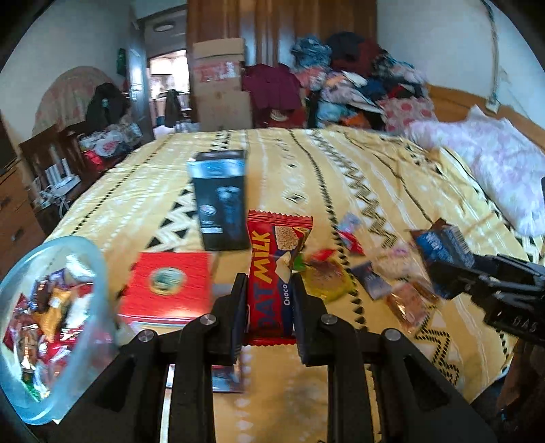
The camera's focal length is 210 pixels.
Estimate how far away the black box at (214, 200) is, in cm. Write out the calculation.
True span: about 8.8 cm
Edges: (195, 202), (244, 199)
Span in the image = sqrt((244 - 195)^2 + (202 - 199)^2) = 49 px
Depth = focal length * true span / span in the image = 210 * 8.8 / 49 = 37.7 cm
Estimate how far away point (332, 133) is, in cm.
112.9
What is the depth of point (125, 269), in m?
0.342
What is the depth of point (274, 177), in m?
0.660
